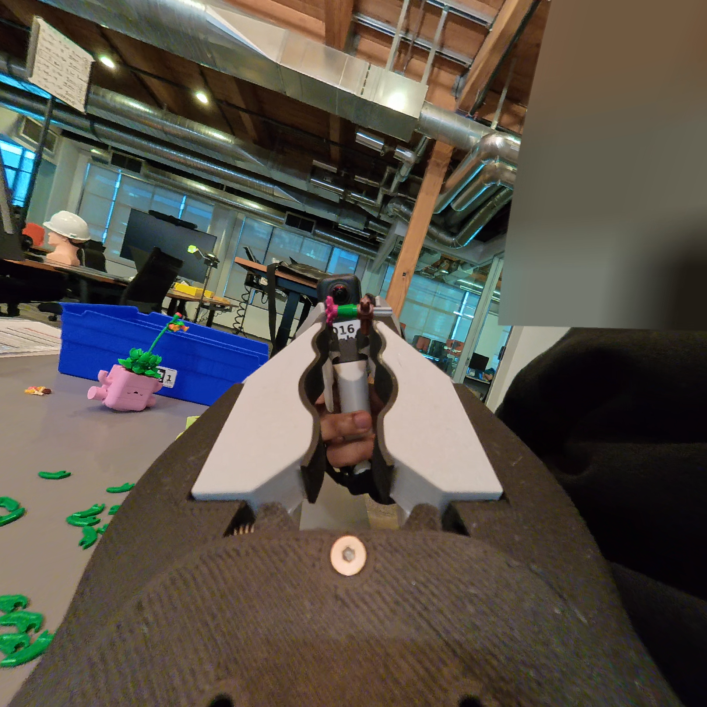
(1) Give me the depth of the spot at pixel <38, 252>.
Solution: 3086 millimetres
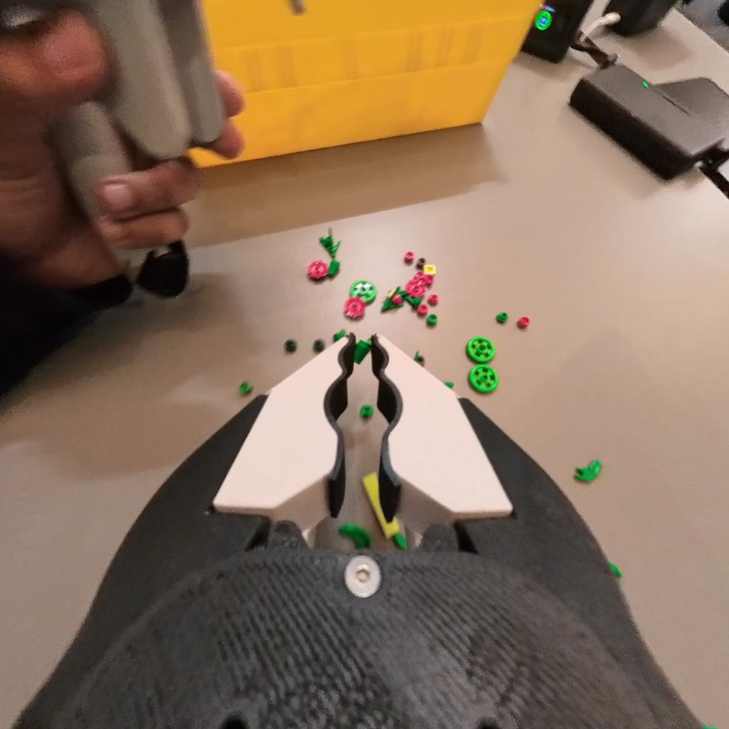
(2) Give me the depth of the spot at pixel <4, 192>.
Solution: 118 millimetres
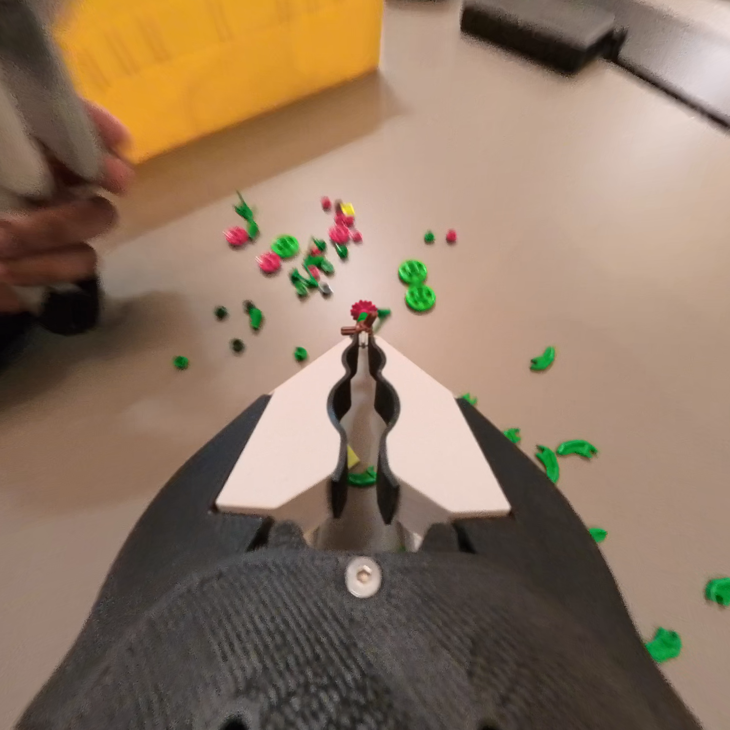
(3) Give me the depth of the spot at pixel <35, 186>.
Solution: 108 millimetres
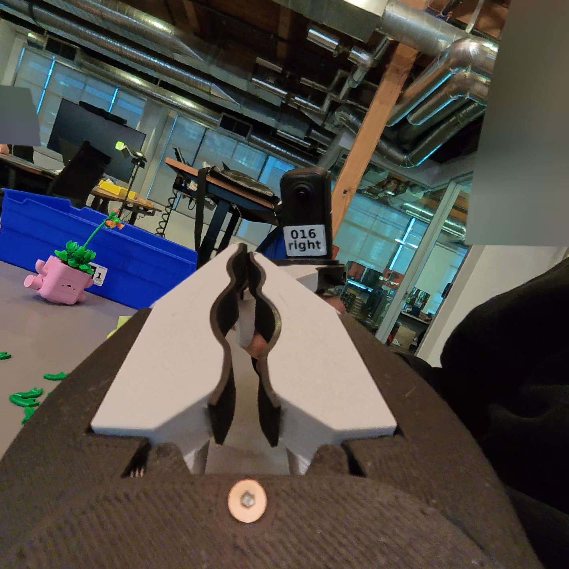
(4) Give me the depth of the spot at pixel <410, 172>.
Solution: 4507 millimetres
